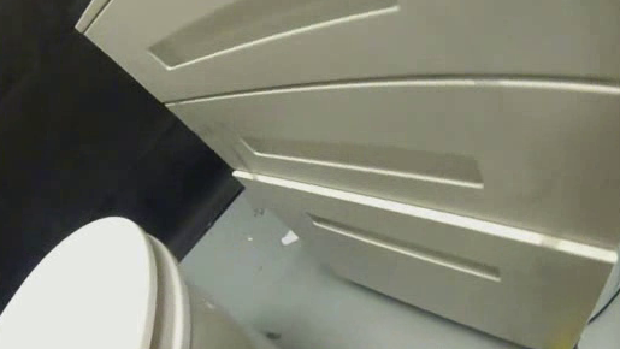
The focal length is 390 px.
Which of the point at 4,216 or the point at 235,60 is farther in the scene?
the point at 4,216

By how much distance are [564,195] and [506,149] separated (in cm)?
5.0

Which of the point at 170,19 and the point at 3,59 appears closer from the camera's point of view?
the point at 170,19

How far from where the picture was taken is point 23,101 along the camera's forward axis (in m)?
0.773

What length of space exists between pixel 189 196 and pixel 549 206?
1.151 m

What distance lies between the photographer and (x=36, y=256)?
0.919 m

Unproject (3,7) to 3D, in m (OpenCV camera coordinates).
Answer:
(-0.693, -0.501, 0.654)

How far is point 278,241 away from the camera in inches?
33.16

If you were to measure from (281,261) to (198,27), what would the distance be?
62.9 centimetres

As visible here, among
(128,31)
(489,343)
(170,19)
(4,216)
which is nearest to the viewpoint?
(170,19)

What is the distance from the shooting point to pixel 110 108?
37.31 inches

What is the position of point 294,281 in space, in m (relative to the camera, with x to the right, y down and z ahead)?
(-0.026, 0.235, 0.737)

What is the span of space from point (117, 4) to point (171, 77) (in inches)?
4.20

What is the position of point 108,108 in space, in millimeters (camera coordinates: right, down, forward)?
(-525, -215, 945)

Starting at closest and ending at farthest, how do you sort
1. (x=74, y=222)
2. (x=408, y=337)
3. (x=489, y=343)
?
(x=489, y=343) → (x=408, y=337) → (x=74, y=222)

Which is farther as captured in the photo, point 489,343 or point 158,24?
point 489,343

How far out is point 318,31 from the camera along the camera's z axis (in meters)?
0.208

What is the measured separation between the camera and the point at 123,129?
99.4 cm

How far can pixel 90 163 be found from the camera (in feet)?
3.150

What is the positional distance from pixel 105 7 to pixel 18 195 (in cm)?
84.5

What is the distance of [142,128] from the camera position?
1.034m

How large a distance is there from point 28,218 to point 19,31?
58.4cm

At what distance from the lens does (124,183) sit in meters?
1.054
